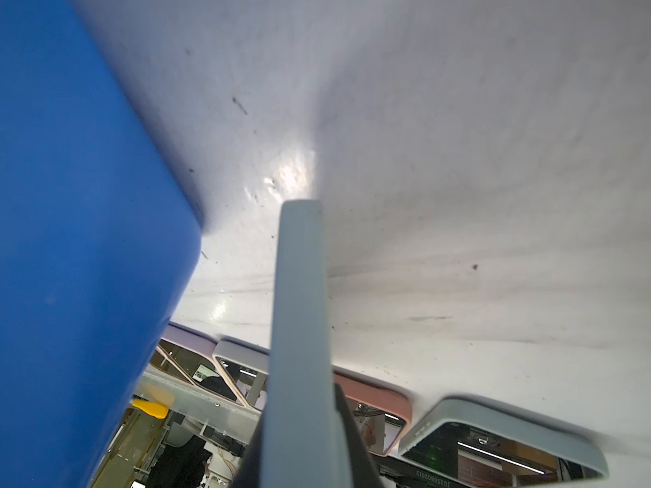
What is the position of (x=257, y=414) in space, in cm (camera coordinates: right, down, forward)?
(-8.6, 20.0, 33.8)

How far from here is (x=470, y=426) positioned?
0.485ft

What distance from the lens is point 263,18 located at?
5.5cm

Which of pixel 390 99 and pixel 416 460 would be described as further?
pixel 416 460

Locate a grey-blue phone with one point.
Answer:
(300, 295)

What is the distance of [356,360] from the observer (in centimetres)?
16.1

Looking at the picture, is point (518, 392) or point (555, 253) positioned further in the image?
point (518, 392)

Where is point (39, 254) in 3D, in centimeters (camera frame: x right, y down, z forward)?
(-6.3, 0.2, 5.6)

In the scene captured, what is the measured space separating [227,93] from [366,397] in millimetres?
168

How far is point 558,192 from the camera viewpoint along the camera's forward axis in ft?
0.211

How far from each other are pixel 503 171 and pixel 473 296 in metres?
0.046

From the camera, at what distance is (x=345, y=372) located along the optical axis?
178mm

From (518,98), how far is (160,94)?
8.6 centimetres

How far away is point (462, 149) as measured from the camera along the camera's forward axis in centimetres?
6.4

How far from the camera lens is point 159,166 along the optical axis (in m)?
0.088

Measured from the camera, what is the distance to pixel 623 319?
8.4cm

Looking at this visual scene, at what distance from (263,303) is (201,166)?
0.258 feet

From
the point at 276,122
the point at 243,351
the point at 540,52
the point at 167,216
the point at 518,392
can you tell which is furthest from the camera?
the point at 243,351
